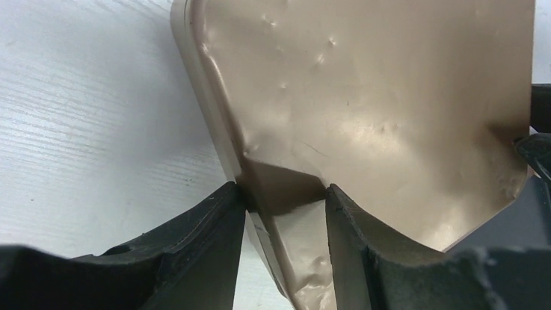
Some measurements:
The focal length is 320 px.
Q: Are my finger tips less than 4 cm off from the tin at x=367, y=81?
A) No B) Yes
A: A
